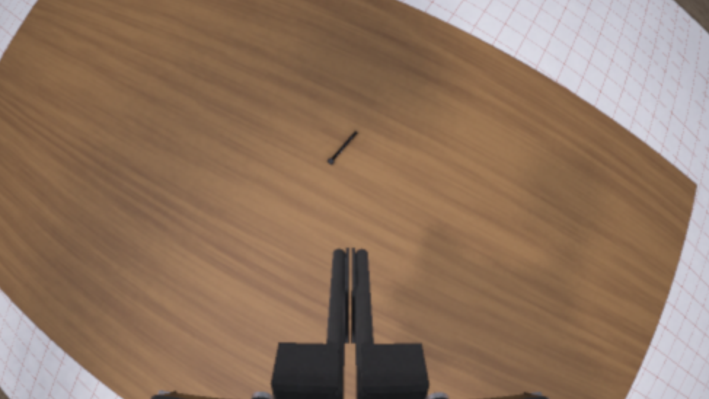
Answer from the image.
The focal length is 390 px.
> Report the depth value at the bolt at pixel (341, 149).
24.2 cm
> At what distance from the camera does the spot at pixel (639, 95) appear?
25.4 cm
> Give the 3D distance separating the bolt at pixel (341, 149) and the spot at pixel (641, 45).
27.7 cm
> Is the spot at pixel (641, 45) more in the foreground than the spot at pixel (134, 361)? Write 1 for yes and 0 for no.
0
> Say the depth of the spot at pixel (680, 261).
23.5 cm
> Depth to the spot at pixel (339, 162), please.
24.4 cm
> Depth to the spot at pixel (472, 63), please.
25.5 cm
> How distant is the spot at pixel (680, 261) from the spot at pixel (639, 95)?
13.8 cm
